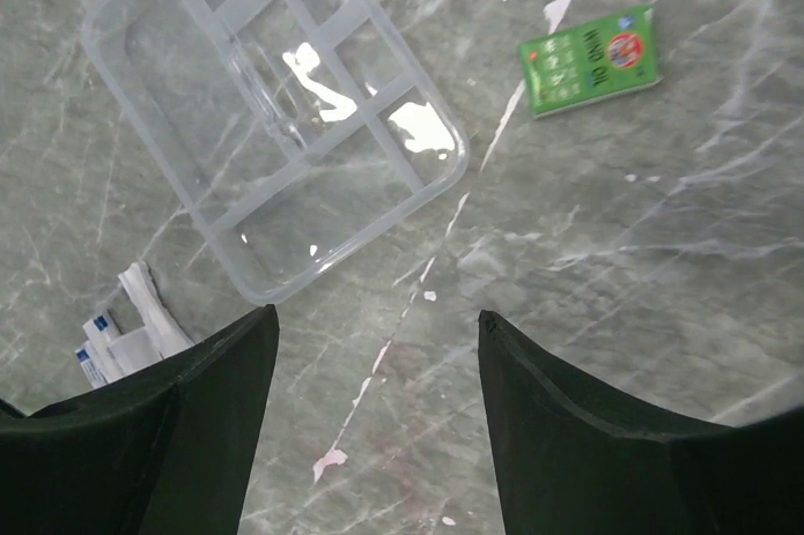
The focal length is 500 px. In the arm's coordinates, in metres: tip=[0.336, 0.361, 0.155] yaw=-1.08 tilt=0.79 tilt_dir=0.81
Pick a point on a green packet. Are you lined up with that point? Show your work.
Green packet: at (591, 61)
Where the gripper would land if lowered straight down: (461, 257)
Offset right in the image ≈ 0.063 m
Offset up in the image ≈ 0.096 m
Image right, in the arm's axes = (cos(yaw), sin(yaw)) = (cos(-1.08), sin(-1.08)) = (0.471, -0.882)
Image up, in the arm's axes = (-sin(yaw), cos(yaw)) = (0.882, 0.471)
Move = offset right · image right + offset up · image up = 0.063 · (0.471, -0.882) + 0.096 · (0.882, 0.471) = (0.114, -0.010) m
Goal = tip + move = (0.336, 0.361) + (0.114, -0.010) = (0.450, 0.351) m
Distance to move = √(0.114² + (-0.010)²) = 0.114 m
Lined up (within 0.02 m)? 0.114 ≥ 0.02, so no
